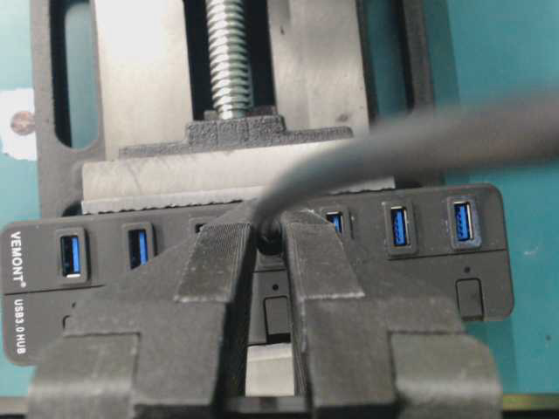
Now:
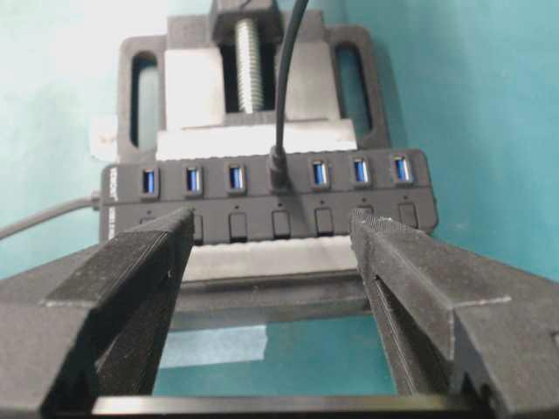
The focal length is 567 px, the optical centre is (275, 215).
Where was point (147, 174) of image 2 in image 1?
[69, 240]
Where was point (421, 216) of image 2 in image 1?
[489, 299]
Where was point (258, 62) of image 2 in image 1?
[240, 20]
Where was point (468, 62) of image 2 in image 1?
out of view
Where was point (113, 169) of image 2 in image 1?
[16, 235]
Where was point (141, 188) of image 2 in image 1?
[60, 265]
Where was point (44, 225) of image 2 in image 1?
out of view
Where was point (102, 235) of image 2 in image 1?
[6, 343]
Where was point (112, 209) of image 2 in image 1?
[18, 300]
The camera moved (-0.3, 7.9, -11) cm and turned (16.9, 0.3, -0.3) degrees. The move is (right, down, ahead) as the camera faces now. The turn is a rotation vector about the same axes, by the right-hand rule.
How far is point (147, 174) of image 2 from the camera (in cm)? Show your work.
In image 1: (69, 240)
Lens distortion: small
Without the rotation = (69, 240) rotated by (-16.9, -0.3, 0.3) degrees = (53, 414)
Parallax in y = 414 - 174 = 240 px
Pixels from centre = 414 - 215 = 199 px
Depth = (focal length * move down - pixels from centre * move ahead) / parallax = (567 * 7.9 - 199 * (-11)) / 240 = (4479.3 - (-2189)) / 240 = 6668.3 / 240 = 27.8 cm
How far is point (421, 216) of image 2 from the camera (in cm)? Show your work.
In image 1: (489, 299)
Lens distortion: small
Without the rotation = (489, 299) rotated by (-16.9, -0.3, 0.3) degrees = (505, 484)
Parallax in y = 484 - 216 = 268 px
Pixels from centre = 484 - 215 = 269 px
Depth = (focal length * move down - pixels from centre * move ahead) / parallax = (567 * 7.9 - 269 * (-11)) / 268 = (4479.3 - (-2959)) / 268 = 7438.3 / 268 = 27.8 cm
